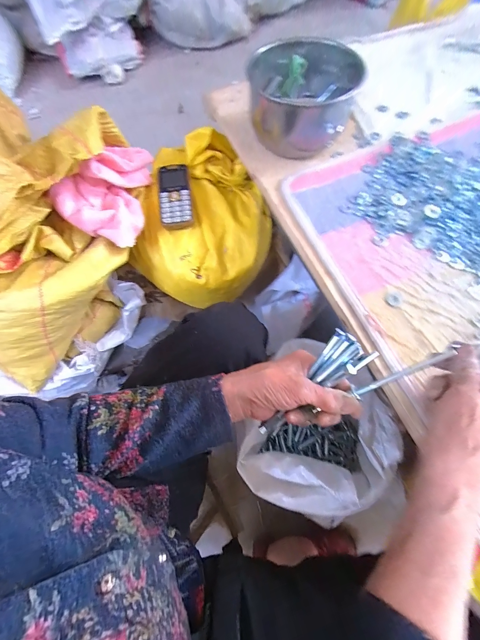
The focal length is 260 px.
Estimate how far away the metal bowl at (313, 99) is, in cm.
41.8
